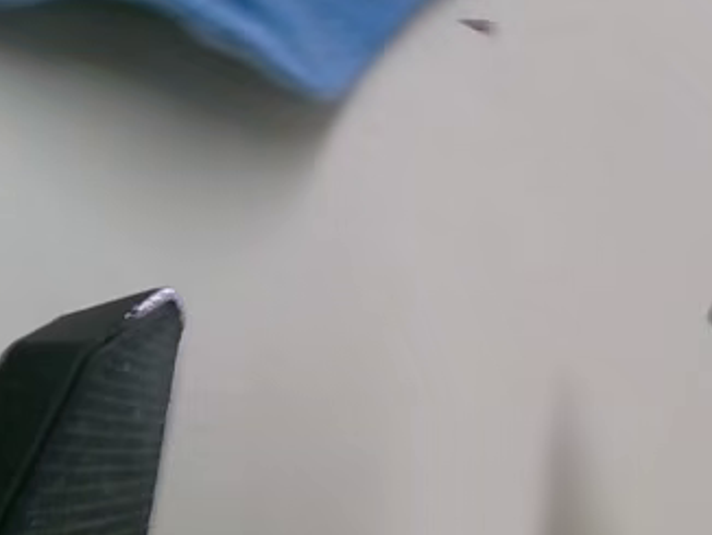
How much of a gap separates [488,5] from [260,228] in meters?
0.072

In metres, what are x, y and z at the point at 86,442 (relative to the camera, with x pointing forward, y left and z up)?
(0.073, 0.023, -0.015)

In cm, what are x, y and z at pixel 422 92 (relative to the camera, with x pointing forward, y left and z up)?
(15.3, -1.2, 3.1)

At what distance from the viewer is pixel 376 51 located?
0.480 feet

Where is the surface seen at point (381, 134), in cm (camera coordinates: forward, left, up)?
(14.6, -0.4, 2.3)

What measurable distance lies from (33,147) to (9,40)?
0.018m

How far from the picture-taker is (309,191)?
0.136 metres

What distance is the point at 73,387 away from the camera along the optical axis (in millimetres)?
72

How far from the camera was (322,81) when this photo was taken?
136 millimetres

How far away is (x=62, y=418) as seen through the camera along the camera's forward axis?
6.9 centimetres

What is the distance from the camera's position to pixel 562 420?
0.142 metres

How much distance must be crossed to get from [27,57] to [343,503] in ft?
0.262

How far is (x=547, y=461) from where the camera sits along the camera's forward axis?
0.458ft

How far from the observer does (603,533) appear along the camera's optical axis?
0.454 ft

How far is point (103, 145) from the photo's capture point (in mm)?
126
